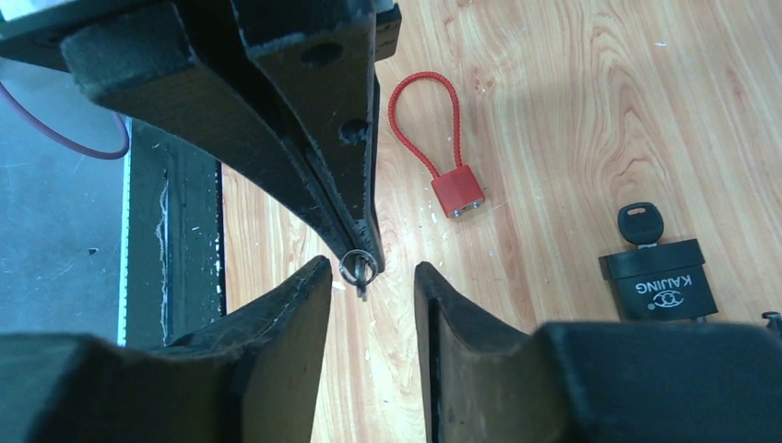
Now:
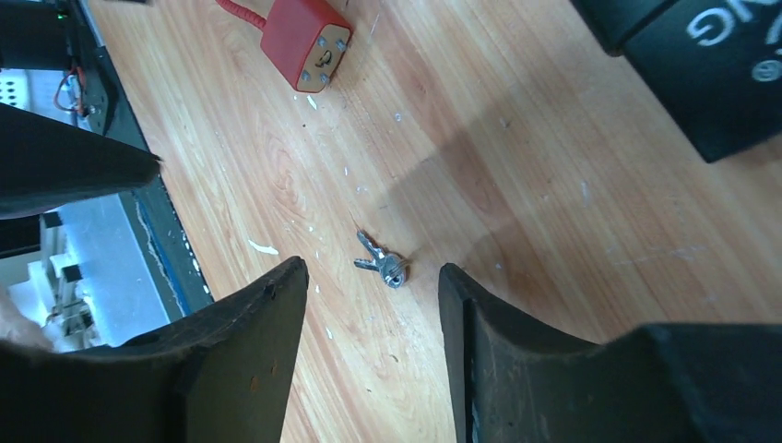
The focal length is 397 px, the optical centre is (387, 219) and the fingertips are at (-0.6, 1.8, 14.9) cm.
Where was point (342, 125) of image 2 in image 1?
[451, 239]
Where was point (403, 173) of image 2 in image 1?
[480, 280]
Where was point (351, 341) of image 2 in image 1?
[388, 364]
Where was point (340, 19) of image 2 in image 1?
[482, 195]
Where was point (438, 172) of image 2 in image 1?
[503, 287]
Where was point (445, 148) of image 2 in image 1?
[512, 279]
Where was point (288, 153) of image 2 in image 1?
[396, 234]
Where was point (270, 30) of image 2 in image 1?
[443, 181]
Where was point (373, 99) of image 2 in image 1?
[479, 238]
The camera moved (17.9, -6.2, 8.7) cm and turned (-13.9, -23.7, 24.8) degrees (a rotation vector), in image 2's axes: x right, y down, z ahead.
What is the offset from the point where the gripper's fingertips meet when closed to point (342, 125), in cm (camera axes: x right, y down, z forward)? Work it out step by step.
Match in image 1: (451, 239)
Lens distortion: small
Corrected for the turn = (451, 239) rotated by (13.9, 23.7, -24.8) degrees = (623, 63)
Disparity in x = 623 - 342 = 281 px
Pixels from centre = 623 - 387 = 236 px
Depth = (focal length * move right - pixels from centre * move ahead) / disparity = (397 * 17.9 - 236 * 8.7) / 281 = (7106.3 - 2053.2) / 281 = 5053.1 / 281 = 18.0 cm
Right of the camera = (x - centre x) * depth / focal length = (342 - 387) * 18.0 / 397 = -2.0 cm
Down from the camera = (y - centre y) * depth / focal length = (125 - 219) * 18.0 / 397 = -4.3 cm
From the fingertips = (right, down, depth) - fingertips = (-2.0, -4.3, 18.0) - (-0.6, 1.8, 14.9) = (-1.4, -6.1, 3.1) cm
Between the fingers? no
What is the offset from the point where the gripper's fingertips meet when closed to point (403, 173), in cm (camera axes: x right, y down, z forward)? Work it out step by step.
Match in image 1: (480, 280)
Lens distortion: small
Corrected for the turn = (480, 280) rotated by (13.9, 23.7, -24.8) degrees = (681, 91)
Disparity in x = 681 - 403 = 278 px
Pixels from centre = 681 - 387 = 294 px
Depth = (focal length * move right - pixels from centre * move ahead) / disparity = (397 * 17.9 - 294 * 8.7) / 278 = (7106.3 - 2557.8) / 278 = 4548.5 / 278 = 16.4 cm
Right of the camera = (x - centre x) * depth / focal length = (403 - 387) * 16.4 / 397 = 0.7 cm
Down from the camera = (y - centre y) * depth / focal length = (173 - 219) * 16.4 / 397 = -1.9 cm
From the fingertips = (right, down, depth) - fingertips = (0.7, -1.9, 16.4) - (-0.6, 1.8, 14.9) = (1.3, -3.7, 1.5) cm
Between the fingers? no
